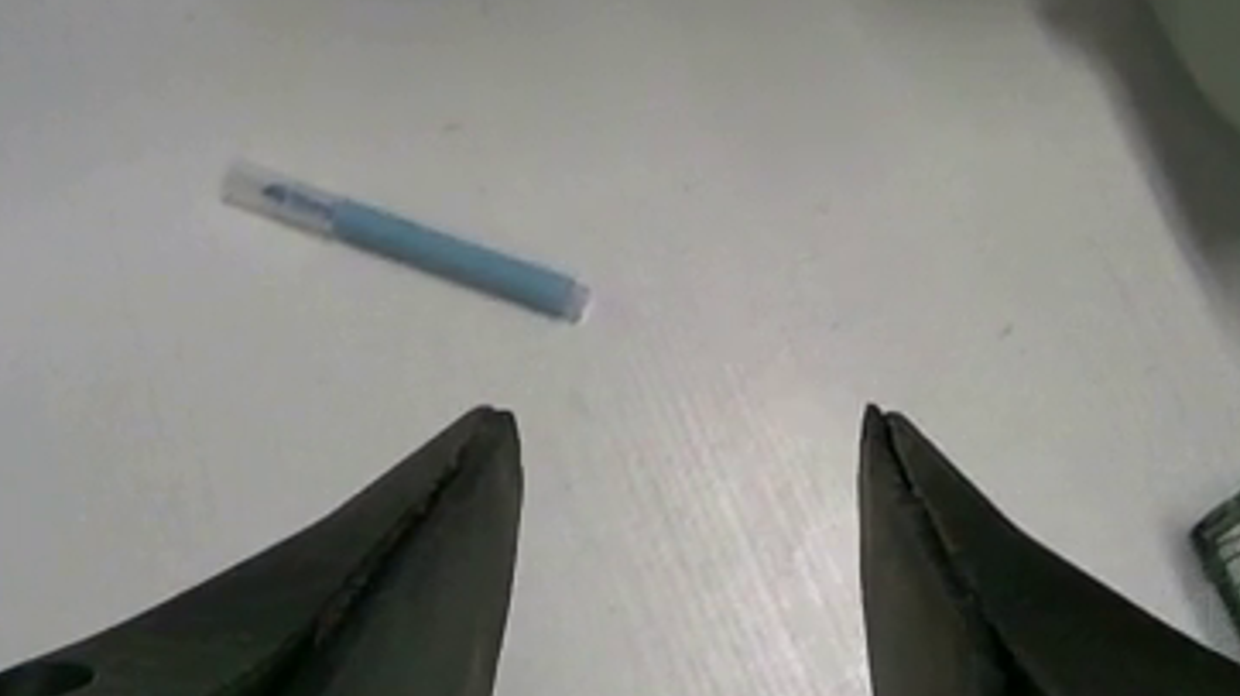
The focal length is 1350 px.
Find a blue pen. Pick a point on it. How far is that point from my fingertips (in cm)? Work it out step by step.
Where the fingertips would meet: at (687, 444), depth ≈ 14.9 cm
Blue pen: at (258, 190), depth ≈ 42.0 cm
Forward = object depth - fingertip depth = 42.0 - 14.9 = 27.1 cm
Right of the fingertips ≈ -14.6 cm
Down from the fingertips ≈ -4.9 cm
Total distance = √(forward² + right² + down²) = √(27.1² + (-14.6)² + (-4.9)²) = 31.2 cm
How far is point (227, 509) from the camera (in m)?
0.38
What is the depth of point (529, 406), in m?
0.40
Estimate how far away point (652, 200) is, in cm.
43.2
